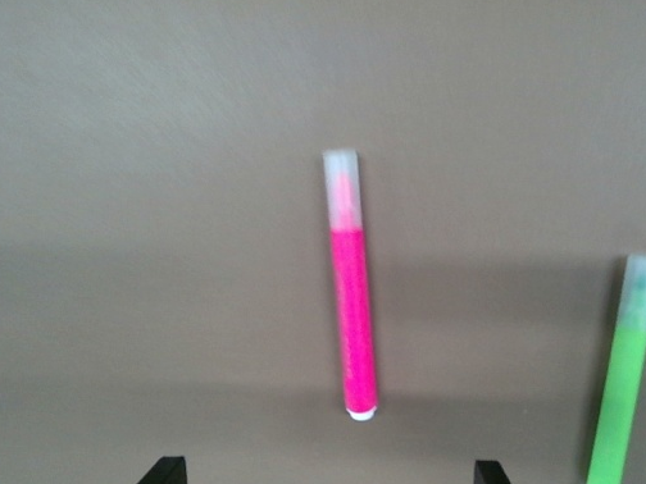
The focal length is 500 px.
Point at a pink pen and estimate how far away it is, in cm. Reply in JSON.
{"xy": [353, 291], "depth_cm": 24.0}
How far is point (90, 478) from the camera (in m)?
0.277
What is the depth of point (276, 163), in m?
0.235
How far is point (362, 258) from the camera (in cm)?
23.8
